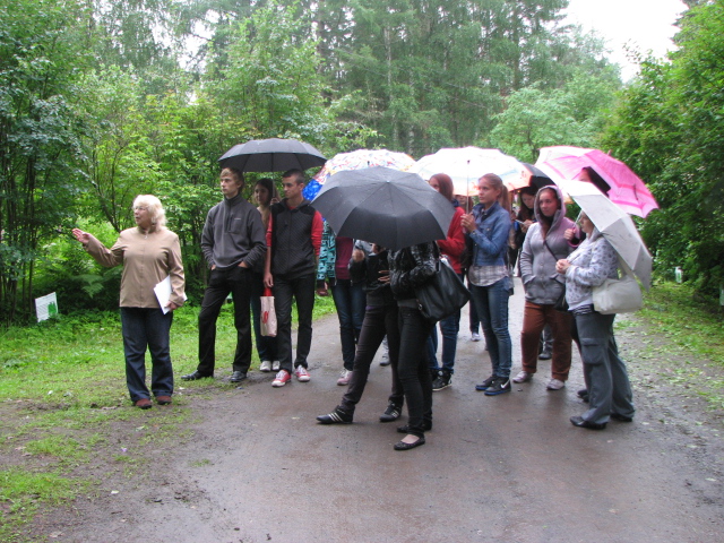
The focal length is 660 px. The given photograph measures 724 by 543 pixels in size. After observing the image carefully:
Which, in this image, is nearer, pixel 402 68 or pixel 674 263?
pixel 674 263

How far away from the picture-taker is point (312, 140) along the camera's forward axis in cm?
1517

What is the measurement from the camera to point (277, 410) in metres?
5.97

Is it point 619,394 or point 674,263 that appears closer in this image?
point 619,394

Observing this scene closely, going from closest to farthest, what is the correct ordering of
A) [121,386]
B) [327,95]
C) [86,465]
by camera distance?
[86,465] < [121,386] < [327,95]

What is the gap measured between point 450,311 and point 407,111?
29.6m

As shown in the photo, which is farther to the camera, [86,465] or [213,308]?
[213,308]

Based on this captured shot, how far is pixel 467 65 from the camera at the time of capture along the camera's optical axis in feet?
119

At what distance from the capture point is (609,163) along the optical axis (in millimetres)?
7062

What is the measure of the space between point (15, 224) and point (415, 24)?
94.3 feet

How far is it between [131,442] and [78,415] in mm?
939

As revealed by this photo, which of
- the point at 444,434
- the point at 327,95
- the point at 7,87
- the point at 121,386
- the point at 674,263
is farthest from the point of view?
the point at 327,95

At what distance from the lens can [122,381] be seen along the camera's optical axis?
7.14 m

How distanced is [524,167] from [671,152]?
18.1 ft

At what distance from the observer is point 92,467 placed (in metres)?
4.48

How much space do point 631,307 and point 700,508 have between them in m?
1.73

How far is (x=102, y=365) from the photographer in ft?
27.6

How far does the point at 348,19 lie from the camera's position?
34469 millimetres

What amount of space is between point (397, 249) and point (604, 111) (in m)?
11.4

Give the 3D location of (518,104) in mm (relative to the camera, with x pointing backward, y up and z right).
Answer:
(-31125, 7873, 7392)

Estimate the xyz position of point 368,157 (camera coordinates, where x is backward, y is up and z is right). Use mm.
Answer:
(-7660, 1320, 72)

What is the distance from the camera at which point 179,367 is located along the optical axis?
801 centimetres

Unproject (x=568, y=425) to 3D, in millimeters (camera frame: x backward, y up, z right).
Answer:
(-5559, -1301, 1740)
